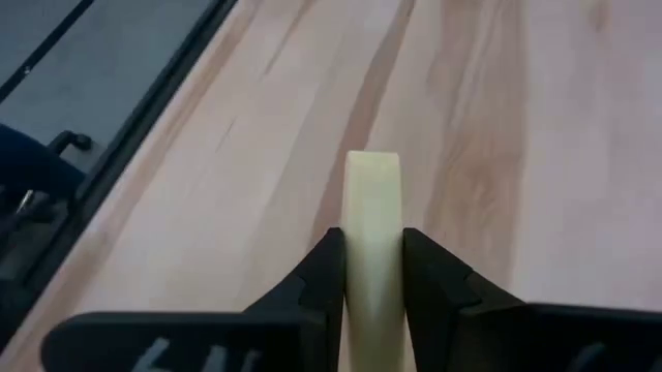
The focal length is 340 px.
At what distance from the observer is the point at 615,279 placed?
0.519 ft

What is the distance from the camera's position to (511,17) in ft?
0.793

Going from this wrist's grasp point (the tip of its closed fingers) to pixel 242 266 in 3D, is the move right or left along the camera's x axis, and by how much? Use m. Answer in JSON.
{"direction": "left", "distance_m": 0.059}

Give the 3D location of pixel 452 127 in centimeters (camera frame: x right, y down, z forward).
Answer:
(7.2, -3.7, 20.4)

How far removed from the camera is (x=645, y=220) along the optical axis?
0.555 feet

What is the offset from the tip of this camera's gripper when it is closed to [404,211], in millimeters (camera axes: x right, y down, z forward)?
(28, -6, 74)

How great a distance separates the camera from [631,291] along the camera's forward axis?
15.5cm

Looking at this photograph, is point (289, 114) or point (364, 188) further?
point (289, 114)

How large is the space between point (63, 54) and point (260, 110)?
1.655 meters

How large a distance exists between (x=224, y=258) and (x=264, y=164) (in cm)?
6.0

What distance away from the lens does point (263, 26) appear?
0.853 feet

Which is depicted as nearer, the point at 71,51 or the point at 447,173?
the point at 447,173

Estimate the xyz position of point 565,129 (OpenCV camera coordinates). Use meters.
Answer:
(0.137, -0.035, 0.196)

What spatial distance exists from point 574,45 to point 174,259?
288 mm

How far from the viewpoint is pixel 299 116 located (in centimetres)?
21.8

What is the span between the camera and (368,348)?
0.289ft

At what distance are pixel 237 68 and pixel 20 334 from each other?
0.199m

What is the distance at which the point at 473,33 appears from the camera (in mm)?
238

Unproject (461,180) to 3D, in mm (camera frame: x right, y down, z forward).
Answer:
(72, -5, 188)

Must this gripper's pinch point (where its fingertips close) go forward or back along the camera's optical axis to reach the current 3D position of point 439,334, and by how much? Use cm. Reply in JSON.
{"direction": "back", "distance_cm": 3.9}

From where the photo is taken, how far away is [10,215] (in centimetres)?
18.1

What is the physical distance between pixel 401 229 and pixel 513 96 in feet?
0.531

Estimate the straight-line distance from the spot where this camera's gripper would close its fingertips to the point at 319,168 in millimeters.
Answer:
97

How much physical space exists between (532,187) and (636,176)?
5.6 cm

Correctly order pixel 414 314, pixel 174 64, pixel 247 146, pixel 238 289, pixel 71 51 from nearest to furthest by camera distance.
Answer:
pixel 414 314, pixel 238 289, pixel 247 146, pixel 174 64, pixel 71 51

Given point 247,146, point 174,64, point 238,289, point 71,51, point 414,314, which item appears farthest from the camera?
point 71,51

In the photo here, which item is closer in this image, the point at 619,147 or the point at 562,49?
the point at 619,147
